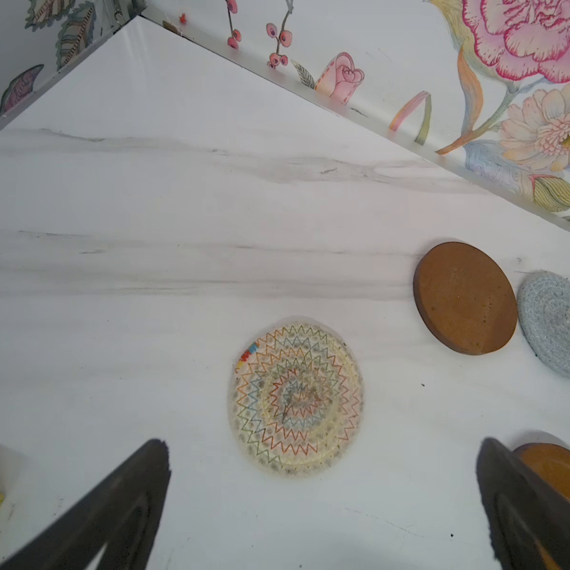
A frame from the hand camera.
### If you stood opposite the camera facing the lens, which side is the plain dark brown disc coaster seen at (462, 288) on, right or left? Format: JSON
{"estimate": "left"}

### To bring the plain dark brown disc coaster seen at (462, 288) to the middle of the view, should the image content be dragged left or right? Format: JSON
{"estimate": "left"}

